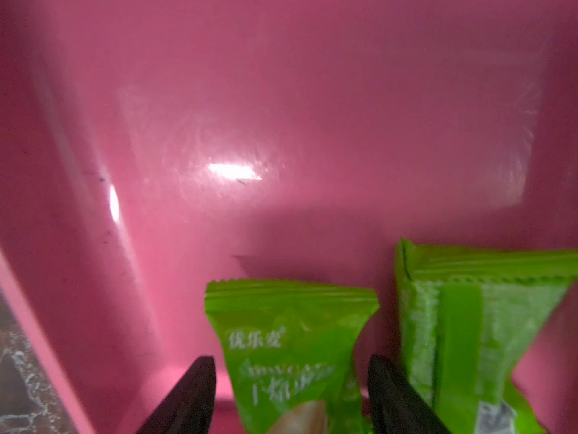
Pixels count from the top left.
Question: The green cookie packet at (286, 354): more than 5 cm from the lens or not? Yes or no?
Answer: yes

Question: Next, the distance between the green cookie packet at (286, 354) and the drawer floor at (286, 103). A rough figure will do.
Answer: 7 cm

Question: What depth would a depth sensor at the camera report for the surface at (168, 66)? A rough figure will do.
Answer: 8 cm

